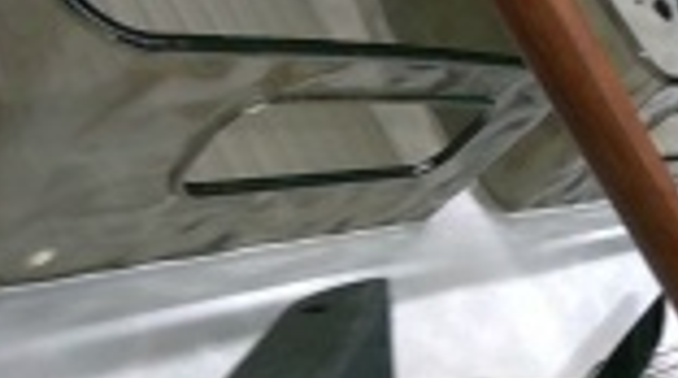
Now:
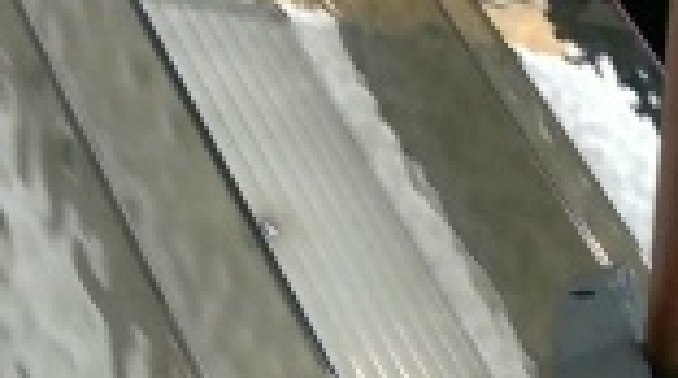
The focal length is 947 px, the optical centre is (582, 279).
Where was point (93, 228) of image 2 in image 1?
out of view
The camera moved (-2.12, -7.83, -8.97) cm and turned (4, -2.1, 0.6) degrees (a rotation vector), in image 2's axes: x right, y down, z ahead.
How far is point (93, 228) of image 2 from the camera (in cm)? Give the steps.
Match in image 1: out of view, so can't triangulate
Depth by eye ~ 22.4 cm
